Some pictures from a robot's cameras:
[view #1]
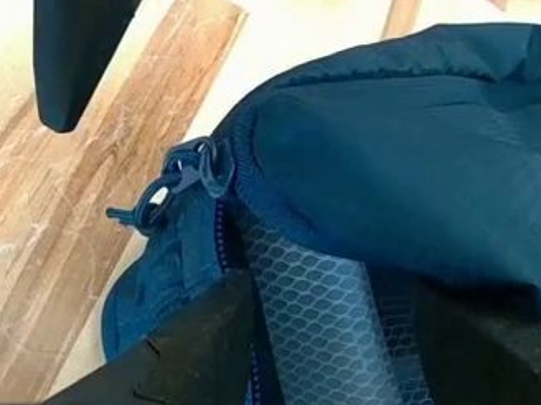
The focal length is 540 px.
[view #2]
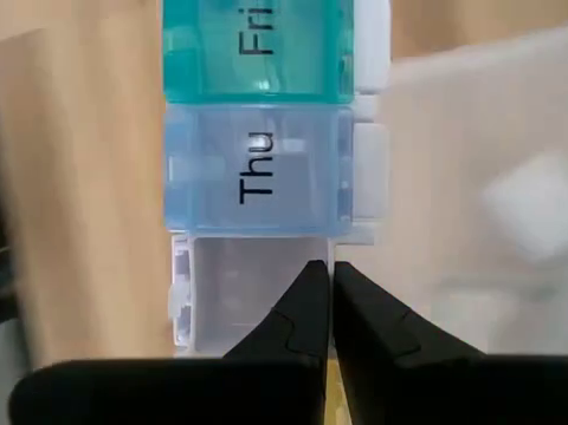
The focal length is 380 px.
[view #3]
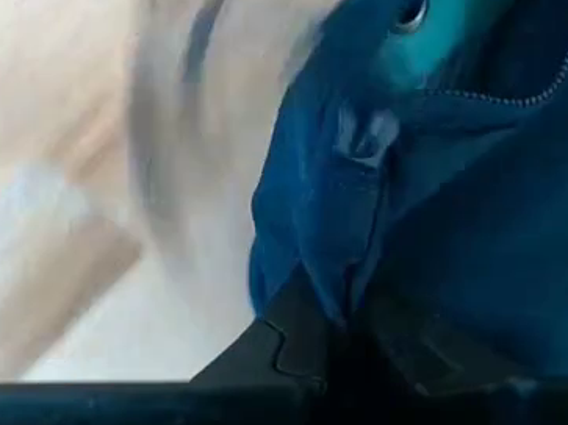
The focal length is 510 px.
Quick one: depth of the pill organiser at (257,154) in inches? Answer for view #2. About 4 in.
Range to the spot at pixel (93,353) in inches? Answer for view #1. About 7 in.
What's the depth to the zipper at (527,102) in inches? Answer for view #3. About 6 in.
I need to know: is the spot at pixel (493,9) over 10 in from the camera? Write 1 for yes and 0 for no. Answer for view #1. 1
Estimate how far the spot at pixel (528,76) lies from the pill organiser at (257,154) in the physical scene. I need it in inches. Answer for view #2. About 8 in.
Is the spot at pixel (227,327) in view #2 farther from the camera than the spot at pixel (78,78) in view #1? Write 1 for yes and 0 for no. 0
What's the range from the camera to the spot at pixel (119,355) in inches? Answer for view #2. About 10 in.
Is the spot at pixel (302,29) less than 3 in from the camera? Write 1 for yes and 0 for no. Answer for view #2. 0
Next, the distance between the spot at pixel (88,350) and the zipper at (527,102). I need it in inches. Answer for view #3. About 6 in.
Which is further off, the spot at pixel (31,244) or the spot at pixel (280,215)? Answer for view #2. The spot at pixel (31,244).
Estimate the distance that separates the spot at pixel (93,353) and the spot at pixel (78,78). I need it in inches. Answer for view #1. About 4 in.
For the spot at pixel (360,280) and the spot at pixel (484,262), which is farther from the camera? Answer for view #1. The spot at pixel (360,280).
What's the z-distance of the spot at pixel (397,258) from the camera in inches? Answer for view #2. About 9 in.
